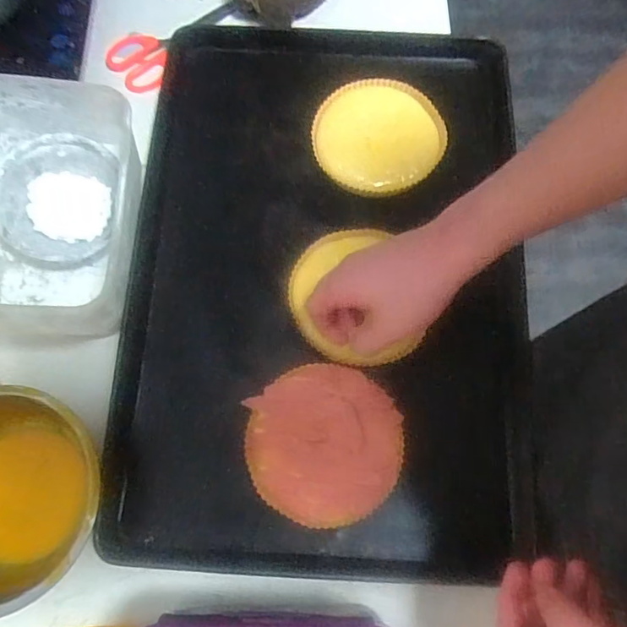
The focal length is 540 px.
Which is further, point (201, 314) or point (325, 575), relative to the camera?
point (201, 314)

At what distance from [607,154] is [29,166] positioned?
55.5 centimetres

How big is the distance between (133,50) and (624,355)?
2.045 feet

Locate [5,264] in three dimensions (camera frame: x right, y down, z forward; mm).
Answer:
(-319, -50, 558)

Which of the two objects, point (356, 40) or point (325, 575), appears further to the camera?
point (356, 40)

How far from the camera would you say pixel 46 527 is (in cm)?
49.8

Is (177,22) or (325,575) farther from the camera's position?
(177,22)

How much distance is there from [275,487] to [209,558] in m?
0.088

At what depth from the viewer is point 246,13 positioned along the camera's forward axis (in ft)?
2.186

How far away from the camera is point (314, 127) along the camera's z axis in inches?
24.09

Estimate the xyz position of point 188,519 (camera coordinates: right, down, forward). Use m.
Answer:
(-0.119, 0.197, 0.515)

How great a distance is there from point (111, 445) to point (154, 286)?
6.50 inches

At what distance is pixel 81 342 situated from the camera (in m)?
0.556

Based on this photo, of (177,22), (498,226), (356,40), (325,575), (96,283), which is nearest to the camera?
(498,226)

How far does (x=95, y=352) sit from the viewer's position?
22.05 inches

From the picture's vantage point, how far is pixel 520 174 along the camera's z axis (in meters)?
0.390

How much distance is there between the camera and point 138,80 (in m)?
0.649

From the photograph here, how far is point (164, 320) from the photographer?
22.29 inches

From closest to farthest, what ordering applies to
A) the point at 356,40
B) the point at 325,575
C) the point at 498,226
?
the point at 498,226
the point at 325,575
the point at 356,40

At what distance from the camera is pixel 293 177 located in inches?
23.74

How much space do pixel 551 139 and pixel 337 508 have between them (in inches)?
13.90

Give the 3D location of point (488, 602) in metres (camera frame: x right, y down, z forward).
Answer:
(0.151, 0.249, 0.464)

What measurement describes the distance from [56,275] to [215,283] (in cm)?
16.7
